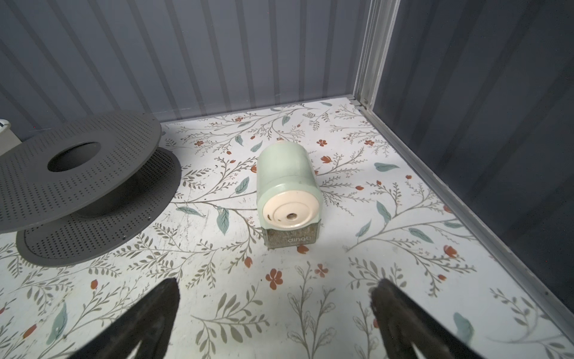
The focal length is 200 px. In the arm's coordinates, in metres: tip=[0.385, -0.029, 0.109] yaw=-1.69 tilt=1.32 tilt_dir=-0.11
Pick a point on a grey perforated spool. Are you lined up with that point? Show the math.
Grey perforated spool: at (68, 241)
Spot straight below the gripper: (281, 342)
Error right in the image: about -0.250 m
Error up in the image: about 0.096 m
Image right, in the arm's axes = (cos(yaw), sin(yaw)) = (cos(-1.69), sin(-1.69)) = (-0.119, -0.993)
Image up, in the arm's axes = (-sin(yaw), cos(yaw)) = (0.993, -0.119)
Move = error right * image right + error up * image up = -0.250 * (-0.119, -0.993) + 0.096 * (0.993, -0.119) = (0.125, 0.237) m
New position = tip + move = (0.385, -0.029) + (0.125, 0.237) = (0.510, 0.208) m
Distance to move = sqrt(0.125^2 + 0.237^2) = 0.268 m
Lined up (within 0.02 m)? 0.268 >= 0.02, so no
